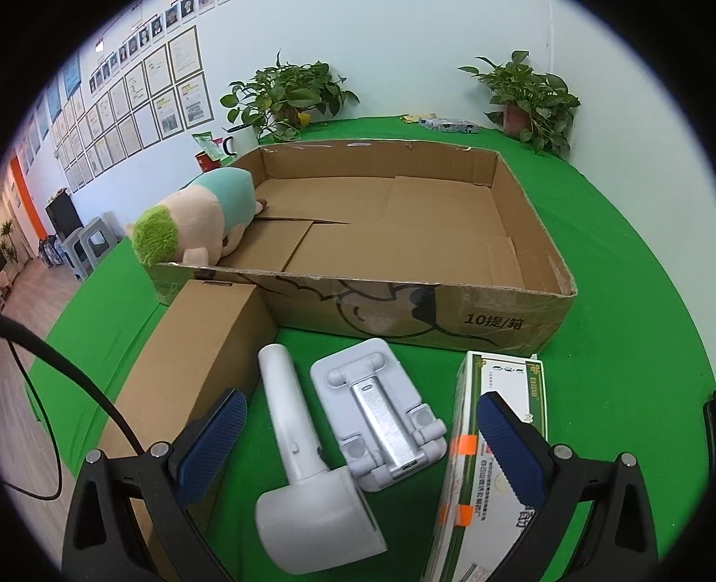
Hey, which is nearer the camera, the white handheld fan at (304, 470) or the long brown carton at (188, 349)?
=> the white handheld fan
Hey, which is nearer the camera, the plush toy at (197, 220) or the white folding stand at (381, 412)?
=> the white folding stand
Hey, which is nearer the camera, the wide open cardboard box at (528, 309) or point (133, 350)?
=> the wide open cardboard box at (528, 309)
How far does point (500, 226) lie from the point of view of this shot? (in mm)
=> 346 mm
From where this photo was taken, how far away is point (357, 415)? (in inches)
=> 7.2 in
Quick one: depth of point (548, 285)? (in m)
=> 0.203 m
